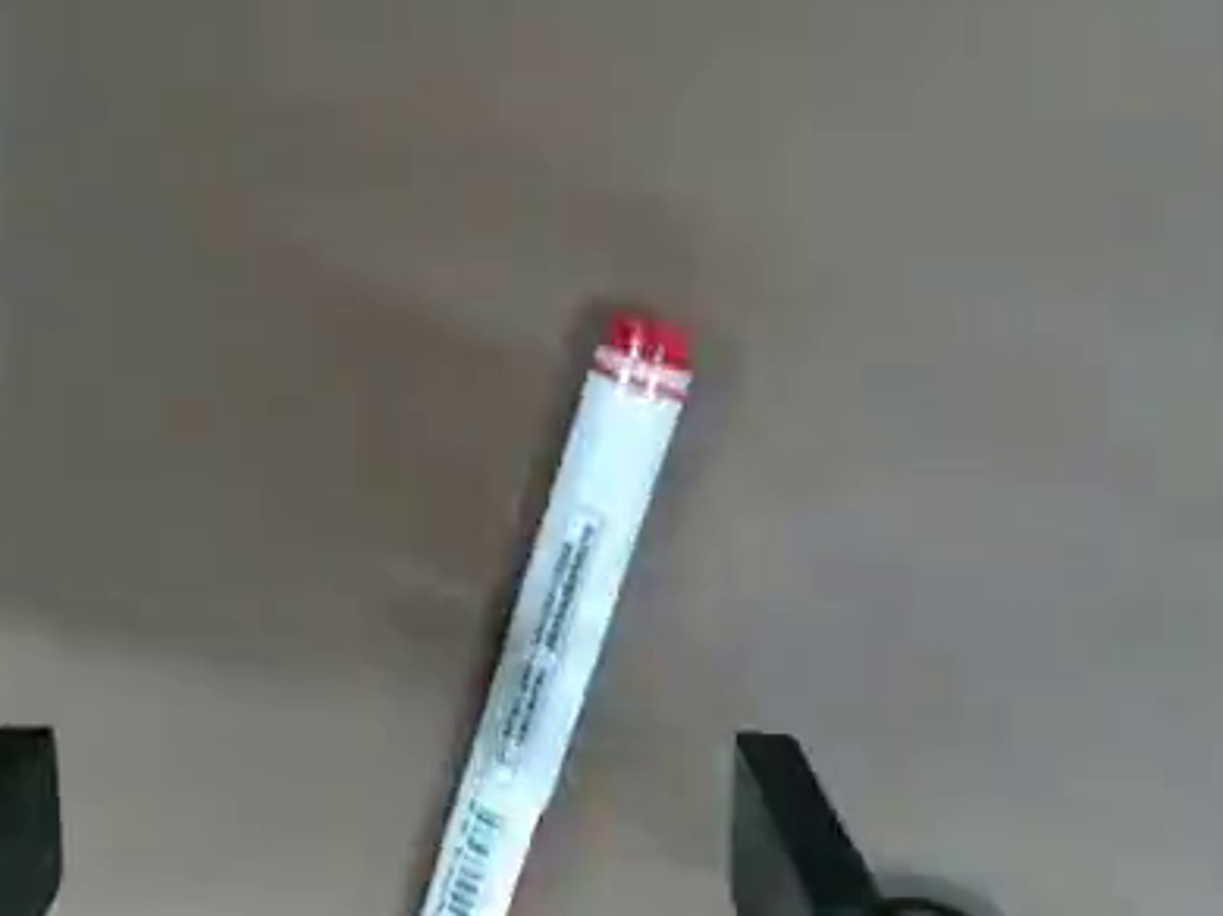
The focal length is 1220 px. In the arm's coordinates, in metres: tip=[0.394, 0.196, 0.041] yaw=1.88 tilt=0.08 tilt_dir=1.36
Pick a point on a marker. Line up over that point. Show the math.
Marker: at (638, 378)
Where the gripper would land: (402, 647)
Offset right in the image ≈ 0.035 m
Offset up in the image ≈ 0.046 m
Image right, in the arm's axes = (cos(yaw), sin(yaw)) = (cos(1.88), sin(1.88)) = (-0.304, 0.953)
Image up, in the arm's axes = (-sin(yaw), cos(yaw)) = (-0.953, -0.304)
Move = offset right × image right + offset up × image up = 0.035 × (-0.304, 0.953) + 0.046 × (-0.953, -0.304) = (-0.054, 0.019) m
Target = tip + move = (0.394, 0.196) + (-0.054, 0.019) = (0.340, 0.215) m
Length of the move = √((-0.054)² + 0.019²) = 0.057 m
Lined up before the move (within 0.02 m)? 0.057 ≥ 0.02, so no
